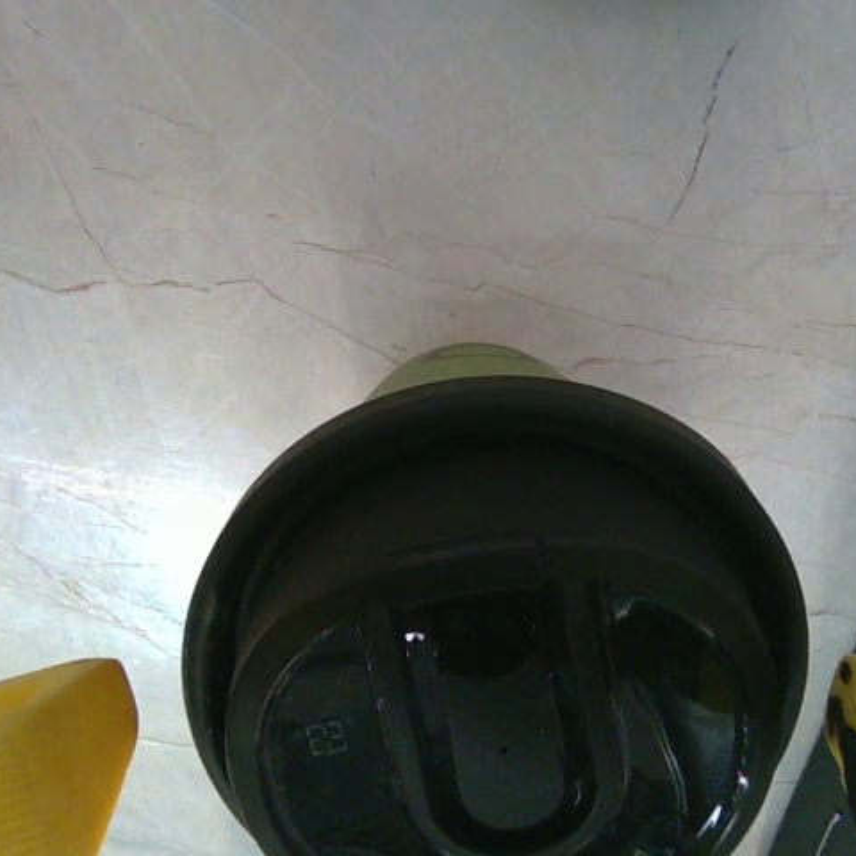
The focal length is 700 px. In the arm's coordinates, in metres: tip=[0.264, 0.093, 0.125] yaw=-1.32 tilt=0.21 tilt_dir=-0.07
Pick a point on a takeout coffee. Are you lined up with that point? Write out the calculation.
Takeout coffee: pixel (496, 625)
Going straight down, the gripper lands at: (480, 694)
Offset right in the image ≈ 0.001 m
Offset up in the image ≈ 0.017 m
Image right, in the arm's axes = (cos(yaw), sin(yaw)) = (cos(-1.32), sin(-1.32)) = (0.248, -0.969)
Image up, in the arm's axes = (-sin(yaw), cos(yaw)) = (0.969, 0.248)
Move = offset right × image right + offset up × image up = 0.001 × (0.248, -0.969) + 0.017 × (0.969, 0.248) = (0.017, 0.003) m
New position = tip + move = (0.264, 0.093) + (0.017, 0.003) = (0.281, 0.096) m
Distance to move = √(0.017² + 0.003²) = 0.017 m
Lined up (within 0.02 m)? 0.017 < 0.02, so yes
